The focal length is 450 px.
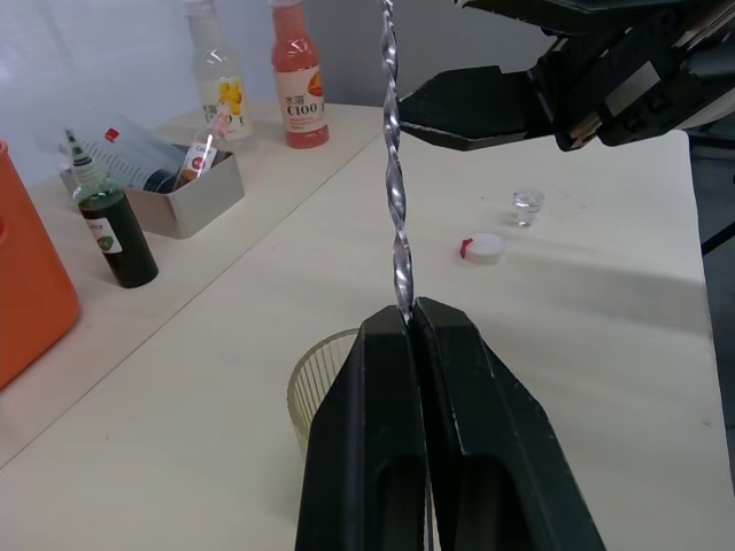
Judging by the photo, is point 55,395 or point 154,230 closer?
point 55,395

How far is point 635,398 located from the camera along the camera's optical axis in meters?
0.280

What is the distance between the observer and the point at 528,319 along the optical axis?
0.339m

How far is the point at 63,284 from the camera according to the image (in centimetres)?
35.8

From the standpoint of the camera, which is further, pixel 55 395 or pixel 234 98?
pixel 234 98

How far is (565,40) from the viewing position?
170 mm

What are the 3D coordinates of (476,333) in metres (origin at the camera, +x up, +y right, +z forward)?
(-0.010, 0.019, 0.076)

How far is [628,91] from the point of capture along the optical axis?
0.151 metres

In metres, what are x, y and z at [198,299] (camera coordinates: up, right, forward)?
(-0.022, -0.147, 0.394)

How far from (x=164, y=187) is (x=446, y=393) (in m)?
0.487

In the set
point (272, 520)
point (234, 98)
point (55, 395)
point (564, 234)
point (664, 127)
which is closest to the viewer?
point (664, 127)

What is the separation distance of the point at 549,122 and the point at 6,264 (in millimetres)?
352

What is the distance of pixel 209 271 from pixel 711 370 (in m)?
0.403

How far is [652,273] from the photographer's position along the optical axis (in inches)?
14.42

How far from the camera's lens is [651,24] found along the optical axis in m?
0.137

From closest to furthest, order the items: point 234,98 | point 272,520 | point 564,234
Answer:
point 272,520 < point 564,234 < point 234,98

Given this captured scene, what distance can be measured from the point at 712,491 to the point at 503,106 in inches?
9.02

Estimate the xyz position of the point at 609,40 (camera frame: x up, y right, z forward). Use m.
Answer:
(0.081, 0.084, 0.153)

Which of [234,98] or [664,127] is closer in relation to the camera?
[664,127]

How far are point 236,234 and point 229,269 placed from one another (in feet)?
0.191

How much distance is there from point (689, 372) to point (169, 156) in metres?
0.531

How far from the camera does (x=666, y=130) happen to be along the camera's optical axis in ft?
0.543

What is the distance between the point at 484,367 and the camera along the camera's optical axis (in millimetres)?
69
